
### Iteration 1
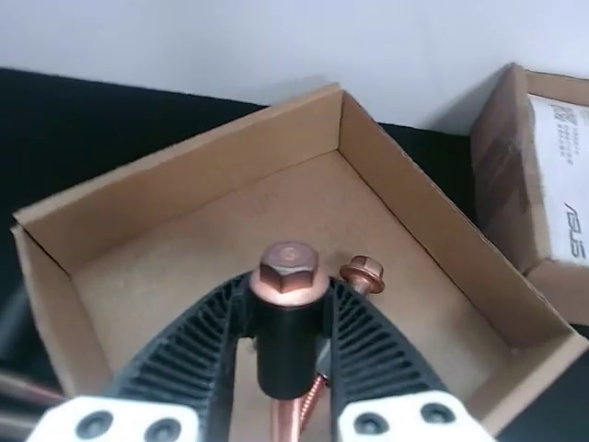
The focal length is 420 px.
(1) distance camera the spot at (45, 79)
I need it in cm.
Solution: 27.3cm
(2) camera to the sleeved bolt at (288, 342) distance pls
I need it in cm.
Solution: 11.9cm
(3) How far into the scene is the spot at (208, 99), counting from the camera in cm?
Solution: 26.6cm

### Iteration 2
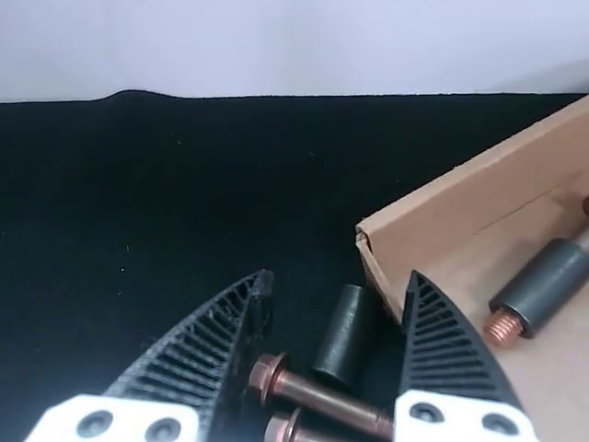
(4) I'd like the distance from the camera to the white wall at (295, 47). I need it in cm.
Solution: 23.6cm
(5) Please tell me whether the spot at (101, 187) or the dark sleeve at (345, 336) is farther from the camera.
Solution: the spot at (101, 187)
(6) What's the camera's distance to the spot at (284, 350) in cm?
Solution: 16.2cm
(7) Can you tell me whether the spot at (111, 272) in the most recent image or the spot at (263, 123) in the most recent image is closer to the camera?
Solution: the spot at (111, 272) in the most recent image

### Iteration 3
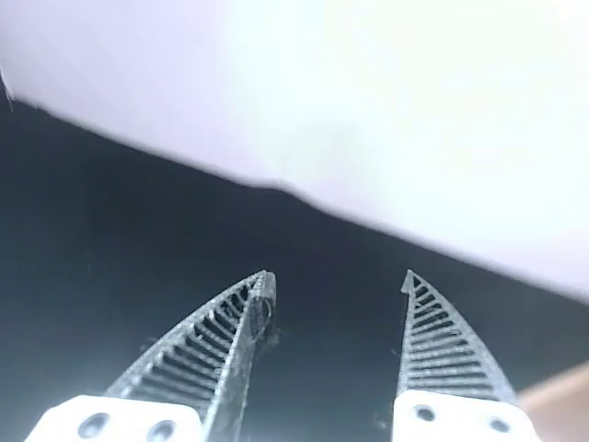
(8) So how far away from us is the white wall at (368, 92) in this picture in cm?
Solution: 25.6cm
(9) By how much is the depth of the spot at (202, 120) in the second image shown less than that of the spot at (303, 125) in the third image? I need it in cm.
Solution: 4.3cm
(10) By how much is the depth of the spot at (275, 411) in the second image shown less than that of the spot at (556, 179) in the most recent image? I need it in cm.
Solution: 9.0cm

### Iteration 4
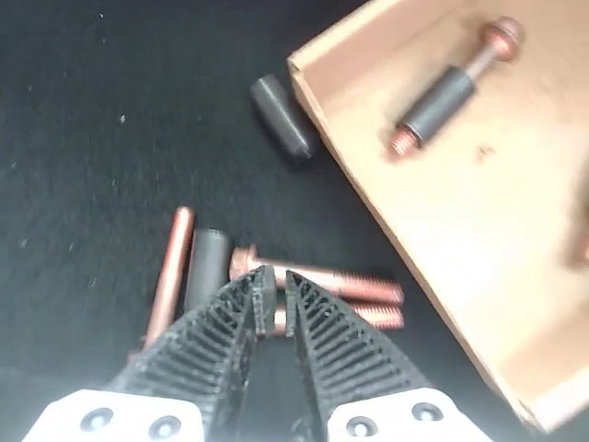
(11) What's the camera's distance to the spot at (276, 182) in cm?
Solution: 20.6cm
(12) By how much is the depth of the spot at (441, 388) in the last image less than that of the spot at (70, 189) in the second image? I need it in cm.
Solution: 4.9cm
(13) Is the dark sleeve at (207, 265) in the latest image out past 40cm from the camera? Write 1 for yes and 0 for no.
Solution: 0

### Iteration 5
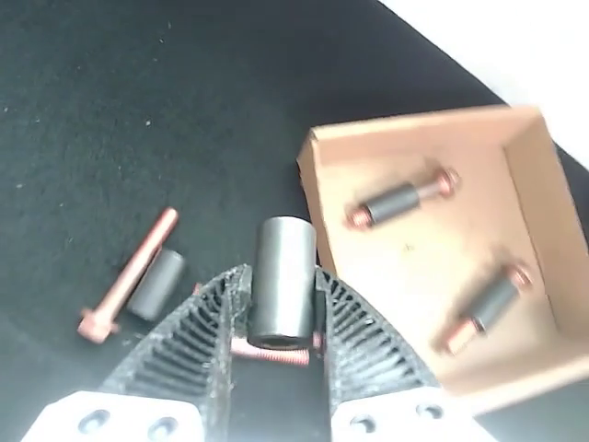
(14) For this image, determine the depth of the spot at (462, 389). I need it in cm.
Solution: 23.2cm

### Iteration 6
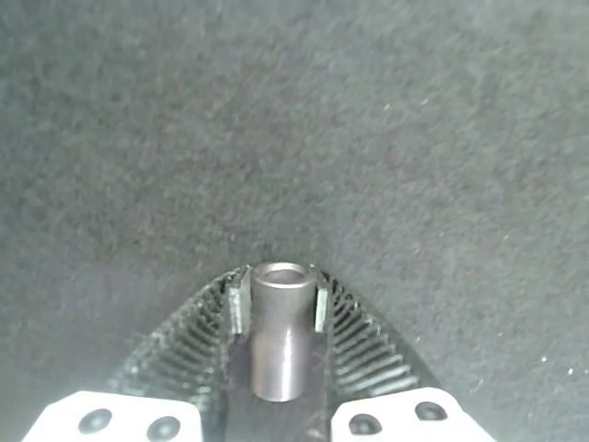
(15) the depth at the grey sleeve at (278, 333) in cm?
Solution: 11.4cm
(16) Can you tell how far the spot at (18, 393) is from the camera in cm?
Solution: 14.6cm
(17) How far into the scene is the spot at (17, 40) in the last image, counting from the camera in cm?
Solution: 10.9cm
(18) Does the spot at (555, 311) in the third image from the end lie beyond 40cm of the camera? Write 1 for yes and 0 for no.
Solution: 0
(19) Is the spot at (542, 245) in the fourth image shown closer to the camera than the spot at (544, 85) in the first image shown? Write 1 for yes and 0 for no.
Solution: 1
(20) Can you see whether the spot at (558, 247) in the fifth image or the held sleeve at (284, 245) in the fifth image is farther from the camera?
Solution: the spot at (558, 247) in the fifth image
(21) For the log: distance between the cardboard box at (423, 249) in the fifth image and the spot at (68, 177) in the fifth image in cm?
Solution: 22.4cm
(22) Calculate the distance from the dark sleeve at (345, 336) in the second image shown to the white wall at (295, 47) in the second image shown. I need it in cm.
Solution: 16.2cm
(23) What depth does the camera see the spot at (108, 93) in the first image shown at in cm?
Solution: 27.0cm
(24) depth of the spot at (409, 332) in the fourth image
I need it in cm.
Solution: 19.7cm
